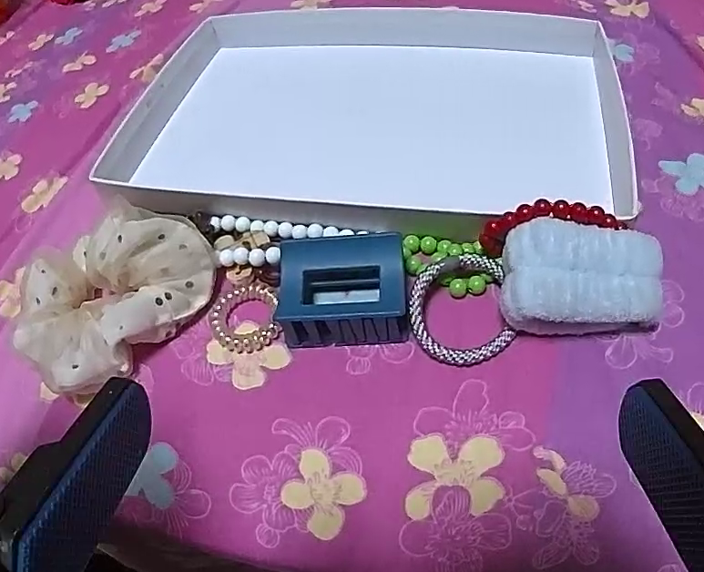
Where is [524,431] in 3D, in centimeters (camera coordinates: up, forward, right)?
(-6.7, 24.1, 7.7)

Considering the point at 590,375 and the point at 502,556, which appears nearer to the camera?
the point at 502,556

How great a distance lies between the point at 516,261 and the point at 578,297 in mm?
33

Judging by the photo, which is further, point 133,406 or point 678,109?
point 678,109

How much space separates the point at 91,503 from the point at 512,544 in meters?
0.183

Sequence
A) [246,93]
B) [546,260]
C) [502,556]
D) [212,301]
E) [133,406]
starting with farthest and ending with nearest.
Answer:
[246,93] > [212,301] > [546,260] > [502,556] > [133,406]

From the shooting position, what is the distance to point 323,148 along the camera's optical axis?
368mm

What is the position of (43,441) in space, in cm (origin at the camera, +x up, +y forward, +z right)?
(-9.0, 27.0, -17.1)

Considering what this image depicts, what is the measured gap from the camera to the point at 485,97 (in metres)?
0.377

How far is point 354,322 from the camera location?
265 millimetres

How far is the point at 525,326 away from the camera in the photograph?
25.5 cm

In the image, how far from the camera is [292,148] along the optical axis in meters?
0.374

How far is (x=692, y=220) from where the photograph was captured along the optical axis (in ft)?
0.950

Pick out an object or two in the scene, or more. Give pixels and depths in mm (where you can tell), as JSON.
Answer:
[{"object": "silver woven bracelet", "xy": [458, 317]}, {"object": "empty white tray", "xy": [619, 126], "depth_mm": 311}, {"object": "cream dotted scrunchie", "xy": [117, 290], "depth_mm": 298}, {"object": "light blue fluffy band", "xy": [581, 285]}]

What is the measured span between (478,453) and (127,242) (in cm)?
21.0

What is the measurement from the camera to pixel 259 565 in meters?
0.230

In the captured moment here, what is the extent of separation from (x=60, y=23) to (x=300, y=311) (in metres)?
0.591

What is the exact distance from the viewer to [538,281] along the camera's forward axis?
0.242 meters
